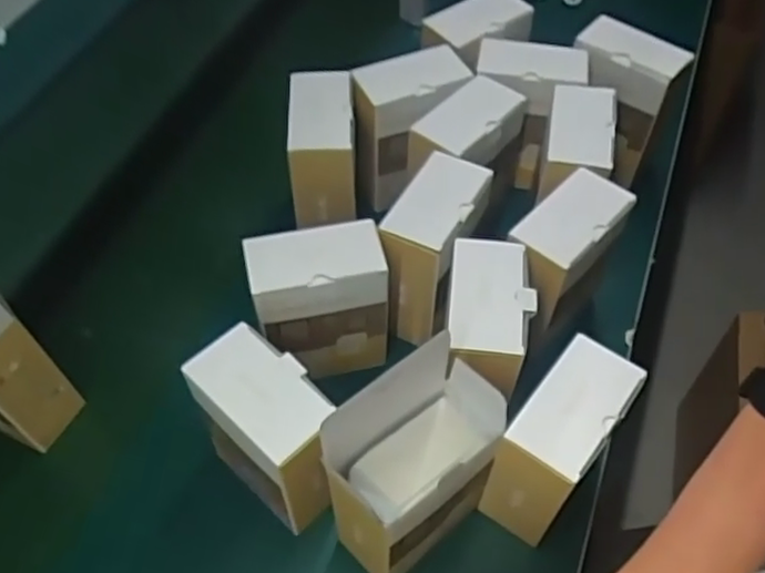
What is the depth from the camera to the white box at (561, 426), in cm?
62.9
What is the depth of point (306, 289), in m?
0.65
